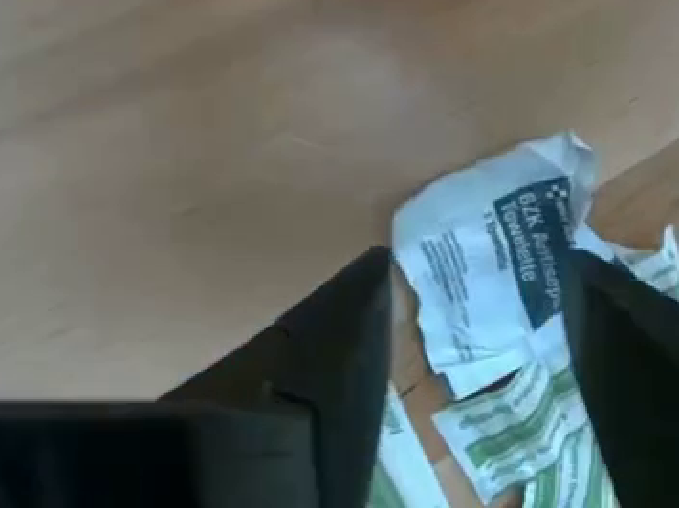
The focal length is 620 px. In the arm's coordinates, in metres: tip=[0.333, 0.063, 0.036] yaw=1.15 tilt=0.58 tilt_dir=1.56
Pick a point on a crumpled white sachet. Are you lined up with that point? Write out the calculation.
Crumpled white sachet: pixel (496, 253)
Going straight down, the gripper lands at: (395, 244)
Gap right in the picture ≈ 0.026 m
Gap up in the picture ≈ -0.006 m
Picture right, in the arm's axes = (cos(yaw), sin(yaw)) = (cos(1.15), sin(1.15)) = (0.408, 0.913)
Picture up, in the arm's axes = (-sin(yaw), cos(yaw)) = (-0.913, 0.408)
Move = gap right · picture right + gap up · picture up = 0.026 · (0.408, 0.913) + (-0.006) · (-0.913, 0.408) = (0.016, 0.021) m
Target = tip + move = (0.333, 0.063) + (0.016, 0.021) = (0.349, 0.084) m
Distance to move = √(0.016² + 0.021²) = 0.026 m
Lined up (within 0.02 m)? 0.026 ≥ 0.02, so no
